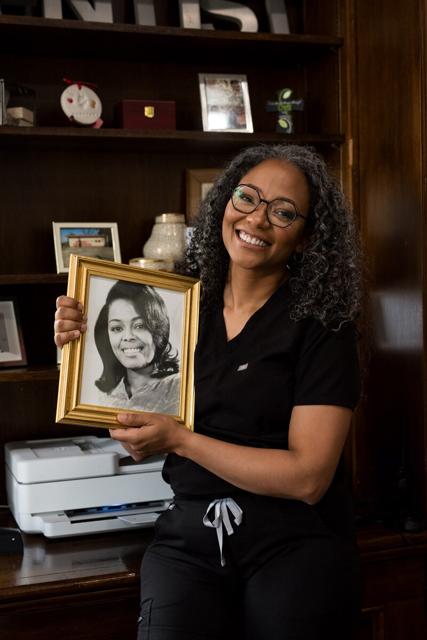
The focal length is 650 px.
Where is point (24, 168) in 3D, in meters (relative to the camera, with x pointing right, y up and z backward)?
(-0.65, 0.52, -2.25)

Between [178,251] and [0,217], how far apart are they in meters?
0.62

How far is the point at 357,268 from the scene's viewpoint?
5.13 ft

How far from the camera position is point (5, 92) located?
6.58 ft

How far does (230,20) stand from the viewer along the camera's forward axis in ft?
7.44

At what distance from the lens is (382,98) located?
2105 millimetres

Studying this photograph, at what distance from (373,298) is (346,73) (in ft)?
2.50

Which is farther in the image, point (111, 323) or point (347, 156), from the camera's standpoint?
point (347, 156)

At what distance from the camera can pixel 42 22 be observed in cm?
195

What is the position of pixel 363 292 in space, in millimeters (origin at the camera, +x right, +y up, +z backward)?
(476, 87, -2074)

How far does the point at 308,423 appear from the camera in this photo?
4.48ft

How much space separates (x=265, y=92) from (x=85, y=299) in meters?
1.44

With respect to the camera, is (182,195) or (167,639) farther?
(182,195)

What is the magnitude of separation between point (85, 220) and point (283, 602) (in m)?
1.48

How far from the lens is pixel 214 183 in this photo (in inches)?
68.9

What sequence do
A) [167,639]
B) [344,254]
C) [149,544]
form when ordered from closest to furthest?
[167,639]
[344,254]
[149,544]

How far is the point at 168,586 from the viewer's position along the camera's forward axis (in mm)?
1376

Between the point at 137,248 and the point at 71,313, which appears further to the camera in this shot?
the point at 137,248

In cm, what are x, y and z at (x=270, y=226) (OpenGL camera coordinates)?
(13, 21, -149)

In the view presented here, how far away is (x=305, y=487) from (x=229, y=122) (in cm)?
140

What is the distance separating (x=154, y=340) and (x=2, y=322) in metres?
0.93

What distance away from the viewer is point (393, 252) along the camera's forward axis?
209 cm

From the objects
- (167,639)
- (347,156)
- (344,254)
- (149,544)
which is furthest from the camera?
(347,156)
